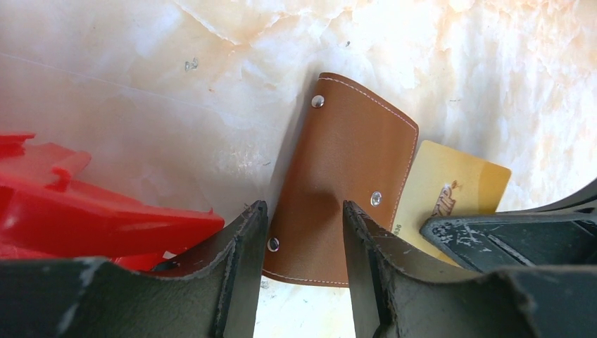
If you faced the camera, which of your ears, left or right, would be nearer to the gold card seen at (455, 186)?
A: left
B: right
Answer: A
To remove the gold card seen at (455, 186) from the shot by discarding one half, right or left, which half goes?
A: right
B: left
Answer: A
